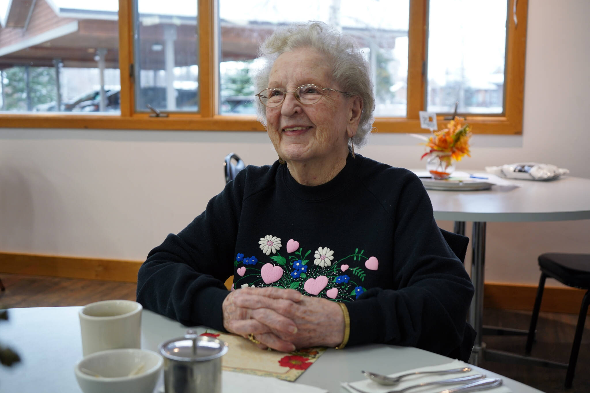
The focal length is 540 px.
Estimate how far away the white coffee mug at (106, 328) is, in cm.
68.8
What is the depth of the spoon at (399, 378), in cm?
74.5
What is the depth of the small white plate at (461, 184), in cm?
231.4
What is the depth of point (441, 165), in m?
2.512
